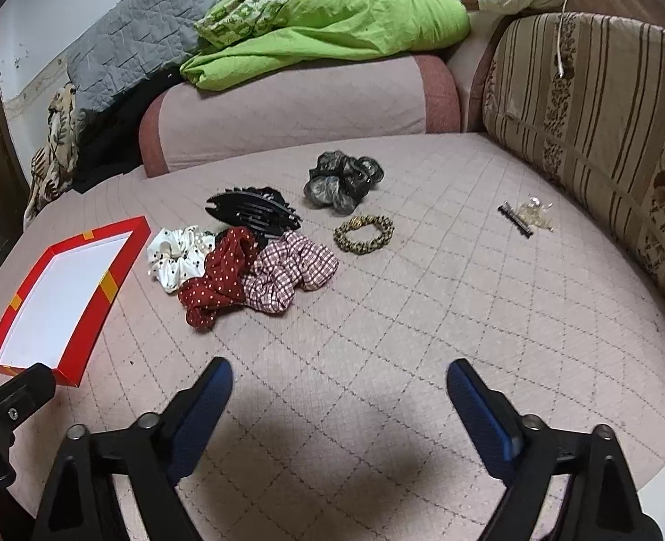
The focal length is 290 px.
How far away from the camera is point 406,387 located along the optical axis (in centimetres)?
17.5

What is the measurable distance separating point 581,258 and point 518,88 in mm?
387

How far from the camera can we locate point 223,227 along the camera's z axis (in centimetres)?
35.1

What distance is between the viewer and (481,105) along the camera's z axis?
0.543 m

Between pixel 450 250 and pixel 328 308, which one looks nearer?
pixel 328 308

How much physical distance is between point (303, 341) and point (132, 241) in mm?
281

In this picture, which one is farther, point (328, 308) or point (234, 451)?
point (328, 308)

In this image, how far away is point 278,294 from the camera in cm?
21.9

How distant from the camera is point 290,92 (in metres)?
0.534

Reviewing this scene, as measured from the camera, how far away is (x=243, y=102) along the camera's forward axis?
537 mm

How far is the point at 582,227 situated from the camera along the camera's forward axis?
0.913ft

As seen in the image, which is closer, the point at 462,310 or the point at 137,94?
the point at 462,310

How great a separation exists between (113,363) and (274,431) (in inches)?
6.87

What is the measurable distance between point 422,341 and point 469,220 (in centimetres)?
18.1

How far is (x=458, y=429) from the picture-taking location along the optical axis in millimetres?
146

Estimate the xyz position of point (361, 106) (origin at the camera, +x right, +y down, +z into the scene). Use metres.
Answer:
(0.059, -0.353, 0.550)

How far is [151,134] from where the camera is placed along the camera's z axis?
0.551m

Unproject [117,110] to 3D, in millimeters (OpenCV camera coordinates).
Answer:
(-605, -453, 551)

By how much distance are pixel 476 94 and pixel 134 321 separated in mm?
769

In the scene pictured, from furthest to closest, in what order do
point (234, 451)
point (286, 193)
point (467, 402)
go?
point (286, 193), point (234, 451), point (467, 402)

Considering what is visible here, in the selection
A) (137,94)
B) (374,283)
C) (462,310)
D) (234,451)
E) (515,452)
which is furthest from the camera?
(137,94)

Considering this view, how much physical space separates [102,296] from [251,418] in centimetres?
22.5

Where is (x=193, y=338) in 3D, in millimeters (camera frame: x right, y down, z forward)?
(-120, 58, 225)
